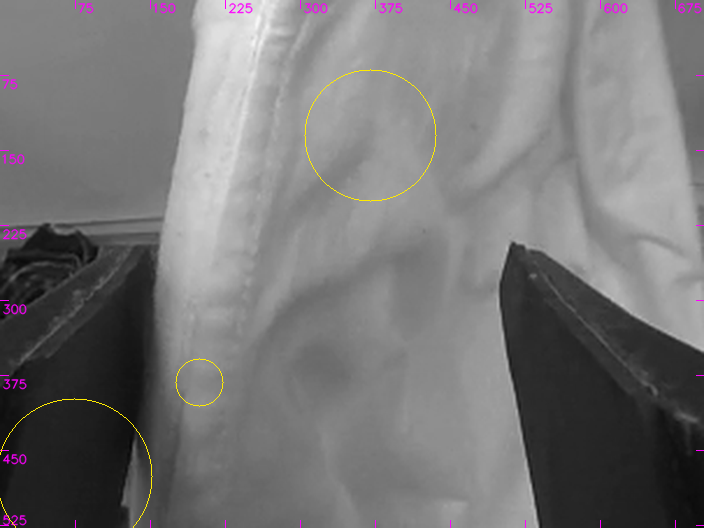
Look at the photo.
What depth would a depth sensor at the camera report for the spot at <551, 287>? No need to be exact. Around 0.13 meters
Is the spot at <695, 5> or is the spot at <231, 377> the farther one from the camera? The spot at <695, 5>
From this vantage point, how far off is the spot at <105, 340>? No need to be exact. Around 0.12 meters
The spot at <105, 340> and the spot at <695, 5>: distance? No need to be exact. Around 0.49 meters
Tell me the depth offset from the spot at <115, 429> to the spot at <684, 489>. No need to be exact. Around -0.05 meters
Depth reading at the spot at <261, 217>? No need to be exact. Around 0.13 meters
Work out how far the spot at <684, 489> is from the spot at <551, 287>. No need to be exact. Around 0.05 meters
